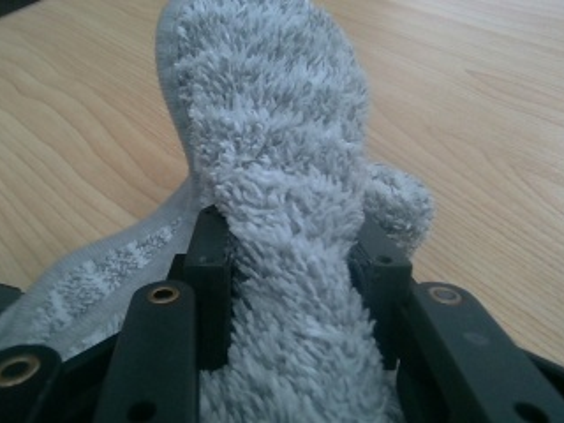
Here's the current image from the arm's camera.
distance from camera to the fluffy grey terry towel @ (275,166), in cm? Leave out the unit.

8.8

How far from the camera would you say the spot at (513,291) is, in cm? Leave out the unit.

13.9

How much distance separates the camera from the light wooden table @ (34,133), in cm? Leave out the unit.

20.3

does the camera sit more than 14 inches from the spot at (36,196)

no

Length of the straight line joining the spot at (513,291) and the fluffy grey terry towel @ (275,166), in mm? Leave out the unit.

103

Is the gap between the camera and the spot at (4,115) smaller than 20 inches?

yes

